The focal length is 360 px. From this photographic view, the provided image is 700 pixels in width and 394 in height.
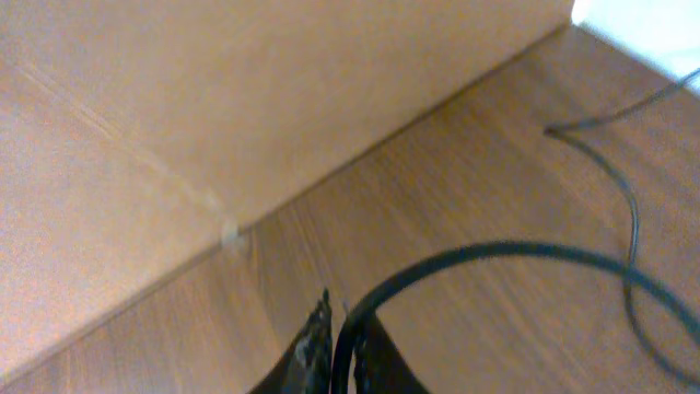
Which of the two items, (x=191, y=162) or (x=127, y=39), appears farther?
(x=191, y=162)

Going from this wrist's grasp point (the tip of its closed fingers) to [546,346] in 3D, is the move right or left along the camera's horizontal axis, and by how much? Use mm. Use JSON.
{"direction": "right", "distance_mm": 141}

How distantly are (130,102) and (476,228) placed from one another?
273 mm

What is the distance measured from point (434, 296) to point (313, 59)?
20.6cm

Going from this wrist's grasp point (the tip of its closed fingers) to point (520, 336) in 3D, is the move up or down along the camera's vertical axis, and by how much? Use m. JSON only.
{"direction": "down", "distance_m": 0.069}

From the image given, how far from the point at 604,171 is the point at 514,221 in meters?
0.087

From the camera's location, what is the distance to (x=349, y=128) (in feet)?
1.085

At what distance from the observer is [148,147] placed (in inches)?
9.77

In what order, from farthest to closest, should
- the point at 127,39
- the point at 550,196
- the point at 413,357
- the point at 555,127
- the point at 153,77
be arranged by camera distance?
the point at 555,127 > the point at 550,196 > the point at 413,357 > the point at 153,77 > the point at 127,39

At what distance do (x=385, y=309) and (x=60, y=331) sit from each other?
1.057 ft

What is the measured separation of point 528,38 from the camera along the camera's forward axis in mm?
357

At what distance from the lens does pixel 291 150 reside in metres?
0.317

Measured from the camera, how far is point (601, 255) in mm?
269

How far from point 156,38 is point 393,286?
24.1cm

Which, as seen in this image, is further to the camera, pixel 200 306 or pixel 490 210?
pixel 200 306

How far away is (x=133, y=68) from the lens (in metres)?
0.207

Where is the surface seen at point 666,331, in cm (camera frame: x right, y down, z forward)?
(21.5, 9.1, 23.9)

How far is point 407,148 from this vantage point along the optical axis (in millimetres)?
356

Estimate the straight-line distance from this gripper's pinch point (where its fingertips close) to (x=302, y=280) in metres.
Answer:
0.236

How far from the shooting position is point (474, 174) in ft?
1.071

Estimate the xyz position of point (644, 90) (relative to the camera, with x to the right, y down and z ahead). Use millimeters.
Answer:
(267, -97, 319)

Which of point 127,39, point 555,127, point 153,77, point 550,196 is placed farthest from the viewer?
point 555,127

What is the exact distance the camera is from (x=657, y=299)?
248 millimetres

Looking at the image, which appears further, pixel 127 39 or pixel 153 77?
pixel 153 77

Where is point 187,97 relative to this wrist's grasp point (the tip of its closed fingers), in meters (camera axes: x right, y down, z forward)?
(-0.108, -0.100, 0.140)

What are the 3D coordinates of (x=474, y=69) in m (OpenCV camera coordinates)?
(0.123, -0.127, 0.352)
